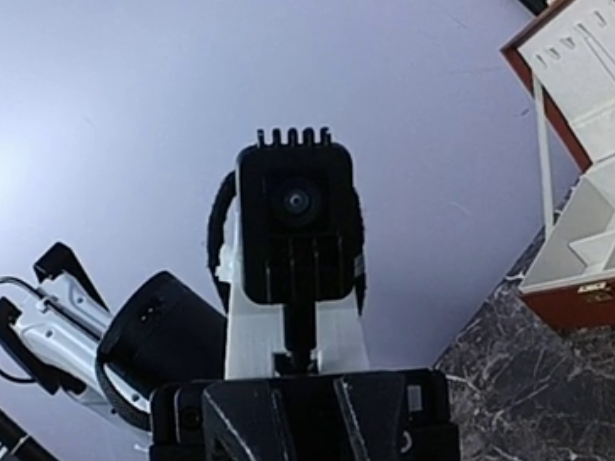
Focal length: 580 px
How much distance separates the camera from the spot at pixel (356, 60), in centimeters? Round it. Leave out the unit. 80
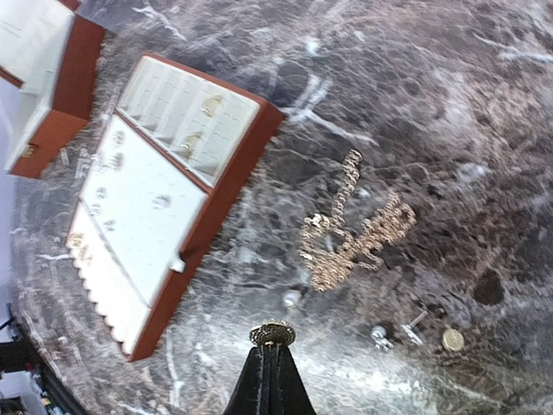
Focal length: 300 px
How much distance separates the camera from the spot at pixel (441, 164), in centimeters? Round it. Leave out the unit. 12
